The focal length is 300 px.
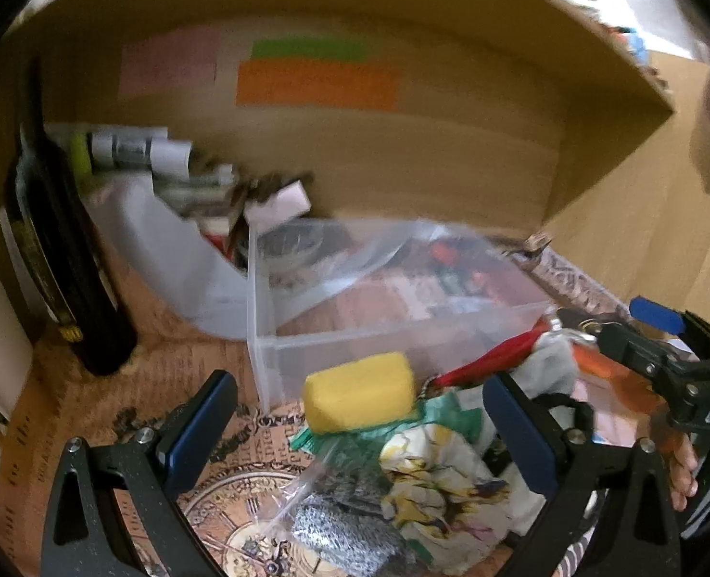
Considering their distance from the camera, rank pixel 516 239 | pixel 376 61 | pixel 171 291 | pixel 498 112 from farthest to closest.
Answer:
pixel 516 239 → pixel 498 112 → pixel 376 61 → pixel 171 291

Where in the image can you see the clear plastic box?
(341, 324)

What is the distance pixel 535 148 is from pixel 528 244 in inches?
7.00

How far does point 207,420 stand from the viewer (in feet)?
0.254

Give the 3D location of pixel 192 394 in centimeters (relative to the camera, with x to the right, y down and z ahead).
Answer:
(-13.1, 8.5, 20.0)

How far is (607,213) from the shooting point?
325 mm

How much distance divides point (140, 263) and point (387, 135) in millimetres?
324

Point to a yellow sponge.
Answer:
(360, 391)

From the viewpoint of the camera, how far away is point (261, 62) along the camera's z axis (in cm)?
26.4

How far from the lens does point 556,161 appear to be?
15.70 inches

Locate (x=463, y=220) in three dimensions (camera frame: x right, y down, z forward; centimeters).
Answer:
(17.2, -10.8, 43.9)

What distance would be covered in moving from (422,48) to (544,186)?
0.317m

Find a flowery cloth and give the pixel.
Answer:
[437, 479]

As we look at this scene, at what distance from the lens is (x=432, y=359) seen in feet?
0.670

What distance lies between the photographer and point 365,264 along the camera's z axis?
0.340 metres

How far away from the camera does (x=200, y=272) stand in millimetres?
245

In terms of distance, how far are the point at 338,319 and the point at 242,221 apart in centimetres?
15.5

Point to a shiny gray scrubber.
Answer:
(346,541)

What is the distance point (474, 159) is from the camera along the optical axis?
384 millimetres

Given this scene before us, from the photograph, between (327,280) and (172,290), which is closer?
(172,290)

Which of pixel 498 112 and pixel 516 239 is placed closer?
pixel 498 112
